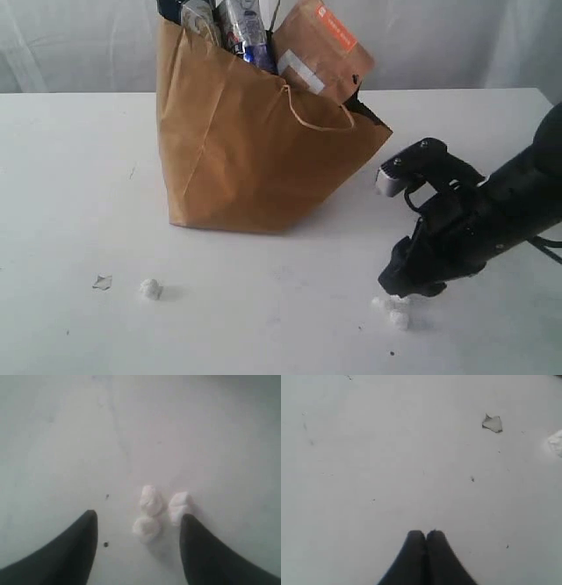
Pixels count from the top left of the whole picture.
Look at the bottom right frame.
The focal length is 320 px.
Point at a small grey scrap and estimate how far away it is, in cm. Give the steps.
Position in the image: (493, 424)
Edges: (482, 421), (502, 425)
Size in pixels = sqrt((502 - 482)^2 + (425 - 421)^2) = 20 px
True size ≈ 1.9 cm
Distance from the camera = focal length * true size / size in pixels = 320 * 1.9 / 20 = 30.4 cm
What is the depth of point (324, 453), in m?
0.244
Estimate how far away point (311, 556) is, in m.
0.201
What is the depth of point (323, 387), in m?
0.280
